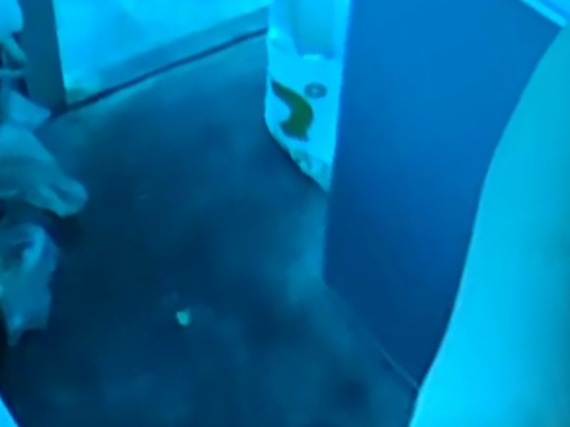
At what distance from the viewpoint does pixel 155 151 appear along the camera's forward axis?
5.903ft

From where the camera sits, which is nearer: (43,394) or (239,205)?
(43,394)

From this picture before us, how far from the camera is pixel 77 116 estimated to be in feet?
6.071

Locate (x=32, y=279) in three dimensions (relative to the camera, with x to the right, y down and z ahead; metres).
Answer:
(-0.331, 0.087, 1.463)

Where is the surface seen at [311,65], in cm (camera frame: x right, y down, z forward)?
(3.8, -21.5, 162.9)

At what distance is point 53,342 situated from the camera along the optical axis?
150.4 centimetres

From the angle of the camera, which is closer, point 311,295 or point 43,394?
point 43,394

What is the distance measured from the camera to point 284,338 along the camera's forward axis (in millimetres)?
1579

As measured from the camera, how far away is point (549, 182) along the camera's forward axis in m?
0.351

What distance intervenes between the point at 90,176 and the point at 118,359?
351 millimetres

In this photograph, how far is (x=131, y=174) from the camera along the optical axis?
5.786 feet

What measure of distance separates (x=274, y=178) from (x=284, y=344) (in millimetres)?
322

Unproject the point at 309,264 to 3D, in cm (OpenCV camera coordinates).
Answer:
(3.5, 7.5, 166.1)

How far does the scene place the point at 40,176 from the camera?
5.422ft

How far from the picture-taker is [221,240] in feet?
5.520

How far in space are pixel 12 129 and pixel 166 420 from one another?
469 millimetres

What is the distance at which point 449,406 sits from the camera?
11.52 inches

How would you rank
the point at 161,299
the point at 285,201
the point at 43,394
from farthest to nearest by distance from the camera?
the point at 285,201 > the point at 161,299 > the point at 43,394

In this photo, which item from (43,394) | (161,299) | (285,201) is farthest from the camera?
(285,201)

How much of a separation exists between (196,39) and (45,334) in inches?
28.03

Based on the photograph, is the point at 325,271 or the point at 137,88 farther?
the point at 137,88

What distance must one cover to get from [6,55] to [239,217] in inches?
17.04

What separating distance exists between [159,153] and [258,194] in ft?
0.579
